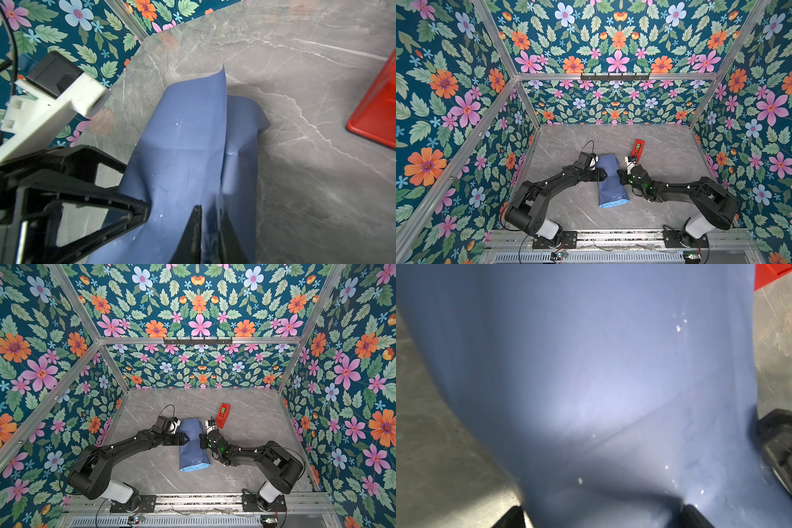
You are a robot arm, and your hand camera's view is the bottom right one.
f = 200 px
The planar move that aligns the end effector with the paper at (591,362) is zero centimetres to the left and seven centimetres up.
